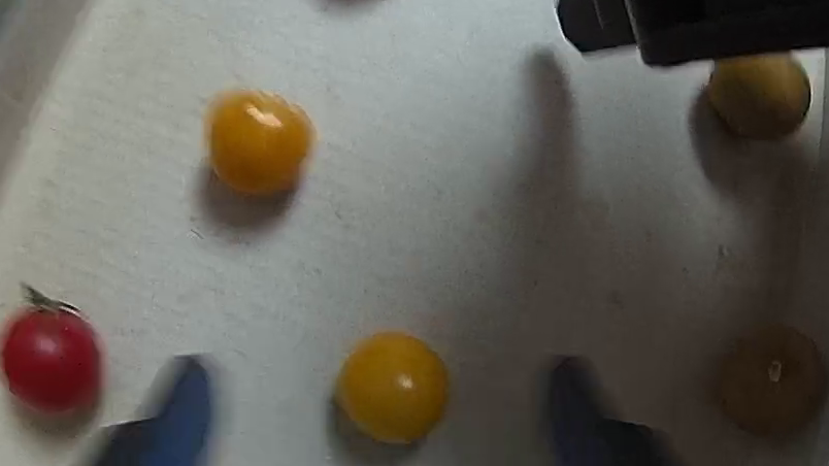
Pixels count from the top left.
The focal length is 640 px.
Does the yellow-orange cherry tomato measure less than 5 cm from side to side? Yes.
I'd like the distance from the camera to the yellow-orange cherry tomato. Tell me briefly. Relative to the camera, the yellow-orange cherry tomato sits at a depth of 11.5 cm.
